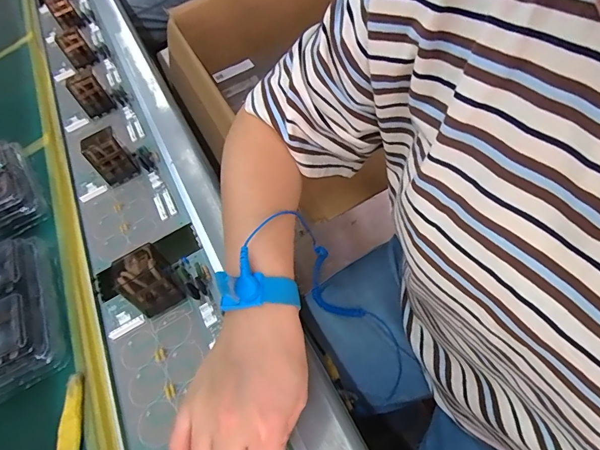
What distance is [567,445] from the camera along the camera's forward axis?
9.13 inches

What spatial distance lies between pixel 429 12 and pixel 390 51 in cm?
3.6

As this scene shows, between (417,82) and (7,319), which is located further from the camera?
(7,319)

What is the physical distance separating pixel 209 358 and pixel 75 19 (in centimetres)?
80.7

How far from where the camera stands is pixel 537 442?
0.256 m

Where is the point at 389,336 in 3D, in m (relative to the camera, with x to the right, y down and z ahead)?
(0.110, 0.136, 0.488)

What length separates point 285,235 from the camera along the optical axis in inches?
12.14

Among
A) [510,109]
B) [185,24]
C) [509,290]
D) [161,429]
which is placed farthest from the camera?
[185,24]

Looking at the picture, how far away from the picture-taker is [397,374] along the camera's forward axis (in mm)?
490

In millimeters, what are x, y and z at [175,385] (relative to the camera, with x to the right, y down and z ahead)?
(-112, 143, 360)

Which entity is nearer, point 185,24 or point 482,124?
point 482,124

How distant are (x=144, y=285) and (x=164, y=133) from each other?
0.809ft

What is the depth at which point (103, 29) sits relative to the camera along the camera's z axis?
76.4 centimetres

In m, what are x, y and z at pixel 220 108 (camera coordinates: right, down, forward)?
(-0.166, -0.244, 0.815)

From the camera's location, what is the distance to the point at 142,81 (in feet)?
2.034

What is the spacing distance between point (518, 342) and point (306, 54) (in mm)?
251

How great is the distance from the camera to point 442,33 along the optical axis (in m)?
0.216

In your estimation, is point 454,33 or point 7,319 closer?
point 454,33

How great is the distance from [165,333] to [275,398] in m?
0.182

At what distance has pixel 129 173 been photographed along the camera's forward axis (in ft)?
1.691

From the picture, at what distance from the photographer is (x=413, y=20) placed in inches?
8.97

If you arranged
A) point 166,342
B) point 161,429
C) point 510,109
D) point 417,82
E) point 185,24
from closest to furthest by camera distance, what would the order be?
point 510,109 → point 417,82 → point 161,429 → point 166,342 → point 185,24

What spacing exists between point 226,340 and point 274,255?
0.222 ft
